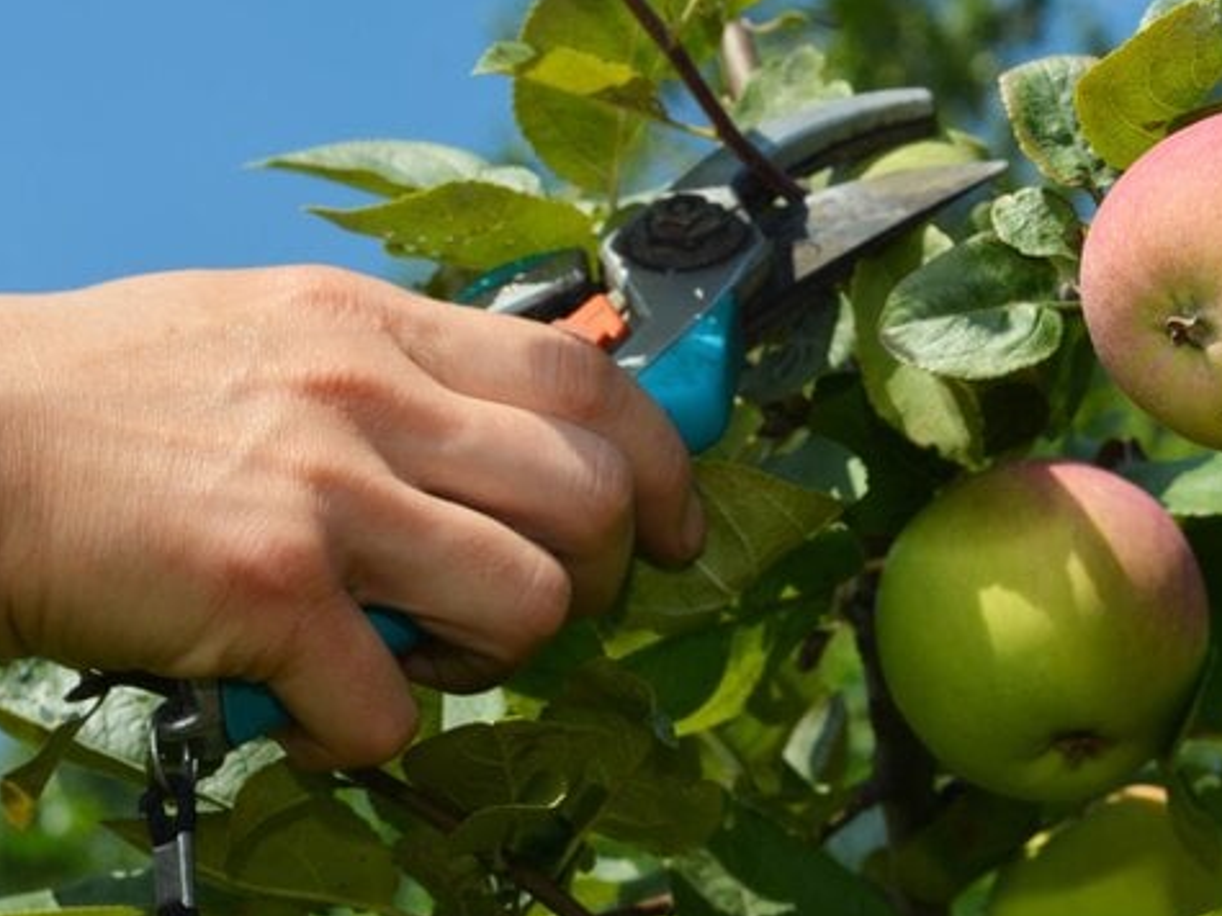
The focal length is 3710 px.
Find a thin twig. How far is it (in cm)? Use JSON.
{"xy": [510, 868], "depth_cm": 77.4}
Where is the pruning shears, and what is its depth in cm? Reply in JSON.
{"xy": [677, 304], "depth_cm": 83.5}
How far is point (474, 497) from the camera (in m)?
0.753
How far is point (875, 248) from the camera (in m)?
0.848
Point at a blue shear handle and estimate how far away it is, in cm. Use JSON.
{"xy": [662, 382], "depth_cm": 81.7}
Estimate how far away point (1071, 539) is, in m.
0.800
